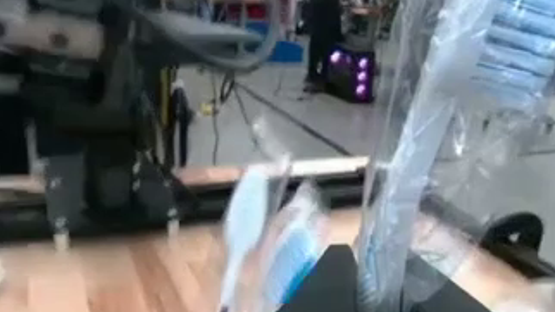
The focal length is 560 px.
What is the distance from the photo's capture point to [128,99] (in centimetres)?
53.7

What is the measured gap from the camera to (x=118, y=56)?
0.218 metres

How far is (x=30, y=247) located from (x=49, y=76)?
363 millimetres

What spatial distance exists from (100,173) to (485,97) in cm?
53.5

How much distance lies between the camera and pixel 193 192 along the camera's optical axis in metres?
0.647

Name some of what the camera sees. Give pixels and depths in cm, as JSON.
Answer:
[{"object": "wrapped blue toothbrush", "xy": [457, 87], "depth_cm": 7.3}]

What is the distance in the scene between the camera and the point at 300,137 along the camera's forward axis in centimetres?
401.5

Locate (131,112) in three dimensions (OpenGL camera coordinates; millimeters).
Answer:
(-137, 41, -544)

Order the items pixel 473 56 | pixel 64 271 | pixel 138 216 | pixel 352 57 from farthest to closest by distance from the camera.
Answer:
pixel 352 57 > pixel 138 216 > pixel 64 271 > pixel 473 56

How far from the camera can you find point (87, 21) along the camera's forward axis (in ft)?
0.708

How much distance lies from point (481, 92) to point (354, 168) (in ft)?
2.337

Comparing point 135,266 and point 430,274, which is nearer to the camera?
point 430,274

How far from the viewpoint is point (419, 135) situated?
0.243 feet

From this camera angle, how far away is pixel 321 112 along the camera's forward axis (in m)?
4.732

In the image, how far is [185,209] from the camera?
0.604 meters

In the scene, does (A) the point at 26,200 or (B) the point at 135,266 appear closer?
(B) the point at 135,266

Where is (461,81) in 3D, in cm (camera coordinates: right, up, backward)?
(2.4, 1.0, -7.2)

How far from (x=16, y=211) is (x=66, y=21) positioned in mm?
421
